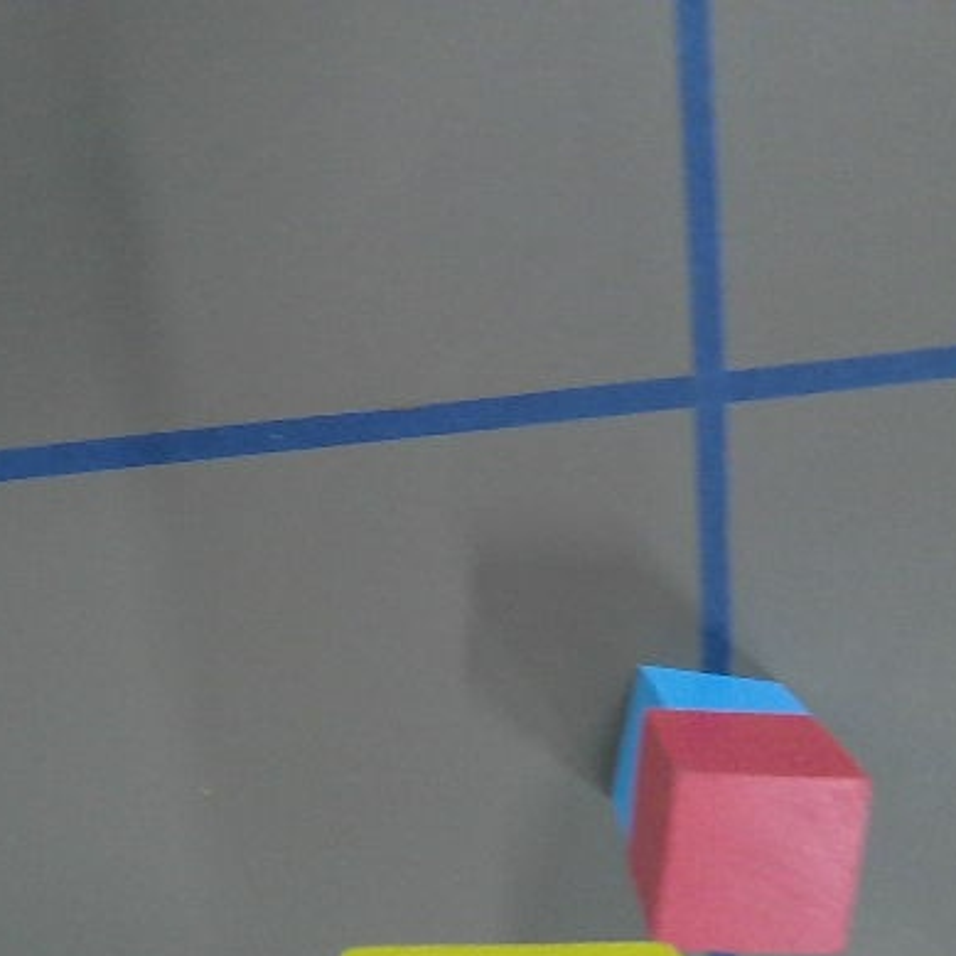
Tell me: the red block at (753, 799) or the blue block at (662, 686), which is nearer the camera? red block
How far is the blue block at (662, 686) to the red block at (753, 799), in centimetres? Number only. 7.5
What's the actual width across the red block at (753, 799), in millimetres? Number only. 60
